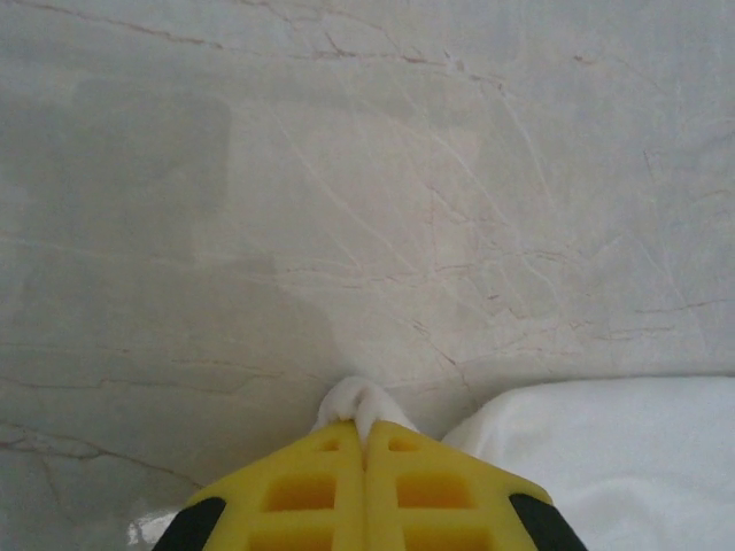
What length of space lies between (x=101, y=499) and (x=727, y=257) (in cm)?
18.8

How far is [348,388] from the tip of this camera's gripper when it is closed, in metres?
0.013

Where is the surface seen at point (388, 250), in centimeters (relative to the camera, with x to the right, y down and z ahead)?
(0.6, -0.5, 9.2)

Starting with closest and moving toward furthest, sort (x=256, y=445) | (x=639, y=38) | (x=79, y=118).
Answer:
(x=79, y=118) < (x=256, y=445) < (x=639, y=38)

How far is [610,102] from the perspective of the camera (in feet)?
0.359

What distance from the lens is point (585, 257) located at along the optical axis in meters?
0.118

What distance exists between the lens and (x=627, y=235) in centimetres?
12.4

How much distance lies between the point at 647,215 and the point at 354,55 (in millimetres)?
96

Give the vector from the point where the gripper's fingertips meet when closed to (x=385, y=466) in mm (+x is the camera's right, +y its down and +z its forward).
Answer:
(3, -5, -22)

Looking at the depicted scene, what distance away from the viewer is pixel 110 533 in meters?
0.080

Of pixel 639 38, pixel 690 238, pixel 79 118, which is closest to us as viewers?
pixel 79 118

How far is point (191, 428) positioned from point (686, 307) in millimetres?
151

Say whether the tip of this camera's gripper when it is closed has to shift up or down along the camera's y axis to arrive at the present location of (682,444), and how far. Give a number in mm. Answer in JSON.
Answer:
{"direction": "down", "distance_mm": 22}

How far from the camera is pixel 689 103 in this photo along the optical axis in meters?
0.123

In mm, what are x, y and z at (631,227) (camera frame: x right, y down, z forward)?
(75, -14, 124)

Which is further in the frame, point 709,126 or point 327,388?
point 709,126

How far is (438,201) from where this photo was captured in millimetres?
94

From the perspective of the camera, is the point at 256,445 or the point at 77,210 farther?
the point at 256,445

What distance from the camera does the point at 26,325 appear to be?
67 mm

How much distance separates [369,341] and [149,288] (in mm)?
44

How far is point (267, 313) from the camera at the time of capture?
84mm

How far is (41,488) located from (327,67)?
0.085 metres

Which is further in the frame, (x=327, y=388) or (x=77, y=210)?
(x=327, y=388)

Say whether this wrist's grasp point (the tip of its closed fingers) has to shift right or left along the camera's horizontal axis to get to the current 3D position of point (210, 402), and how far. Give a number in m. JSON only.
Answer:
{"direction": "left", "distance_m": 0.028}

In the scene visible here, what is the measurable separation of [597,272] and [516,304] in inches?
1.15

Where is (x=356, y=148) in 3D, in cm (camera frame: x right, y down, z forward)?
(-0.1, -2.4, 8.4)

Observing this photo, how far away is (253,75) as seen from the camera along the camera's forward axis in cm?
7.3
